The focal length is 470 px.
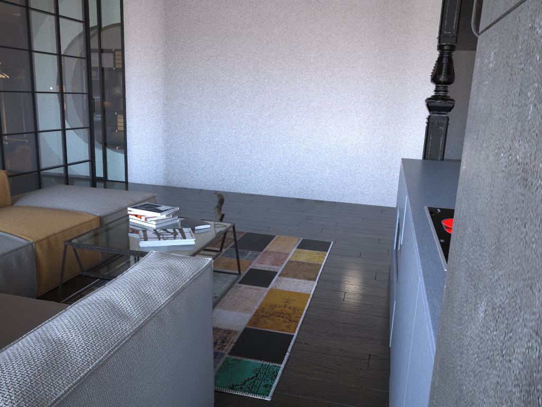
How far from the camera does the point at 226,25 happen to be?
5.75 m

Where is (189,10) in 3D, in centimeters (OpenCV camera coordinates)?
(-101, -243, 583)

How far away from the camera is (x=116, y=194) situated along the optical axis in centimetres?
397

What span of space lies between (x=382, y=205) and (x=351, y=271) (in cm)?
241

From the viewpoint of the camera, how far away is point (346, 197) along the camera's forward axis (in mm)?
5842

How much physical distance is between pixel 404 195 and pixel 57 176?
381cm

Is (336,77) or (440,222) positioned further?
(336,77)

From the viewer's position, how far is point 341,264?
12.0 ft

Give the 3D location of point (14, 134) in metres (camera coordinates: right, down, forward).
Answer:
(-2.33, -0.65, 4.26)

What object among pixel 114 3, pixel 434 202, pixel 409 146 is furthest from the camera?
pixel 114 3

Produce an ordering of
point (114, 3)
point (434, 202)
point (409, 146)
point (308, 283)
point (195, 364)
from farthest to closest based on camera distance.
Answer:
point (114, 3), point (409, 146), point (308, 283), point (434, 202), point (195, 364)

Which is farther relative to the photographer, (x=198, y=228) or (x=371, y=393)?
(x=198, y=228)

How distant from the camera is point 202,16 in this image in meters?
5.80

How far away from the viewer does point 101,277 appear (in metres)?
2.69

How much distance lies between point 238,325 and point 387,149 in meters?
3.64

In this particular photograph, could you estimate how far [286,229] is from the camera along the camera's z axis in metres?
4.55

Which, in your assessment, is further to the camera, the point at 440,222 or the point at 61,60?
the point at 61,60

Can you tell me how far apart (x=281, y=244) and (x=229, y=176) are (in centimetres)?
231

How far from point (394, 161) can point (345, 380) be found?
3879 mm

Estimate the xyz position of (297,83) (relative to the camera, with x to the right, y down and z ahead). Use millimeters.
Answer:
(318, -1491, 5694)

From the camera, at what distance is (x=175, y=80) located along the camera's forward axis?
606 cm

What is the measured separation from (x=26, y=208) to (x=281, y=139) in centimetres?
328

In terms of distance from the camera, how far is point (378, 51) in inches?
212
